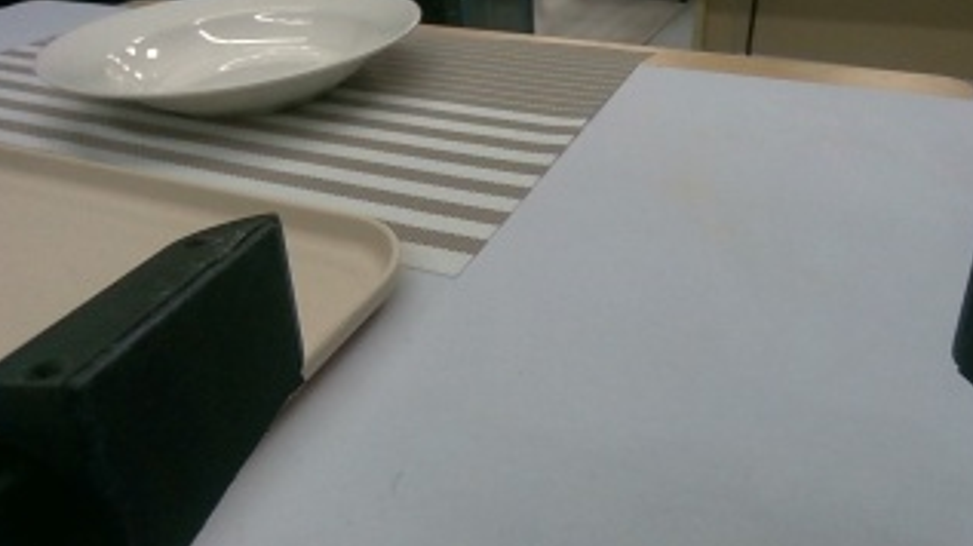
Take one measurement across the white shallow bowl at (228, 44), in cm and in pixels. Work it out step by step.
True span ≈ 19.5 cm
Opposite edges: (35, 67), (402, 39)
Span in the image = √((402 - 35)² + (67 - 39)²) = 368 px
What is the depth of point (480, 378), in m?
0.209
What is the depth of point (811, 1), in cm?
144.8
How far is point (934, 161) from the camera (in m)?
0.323
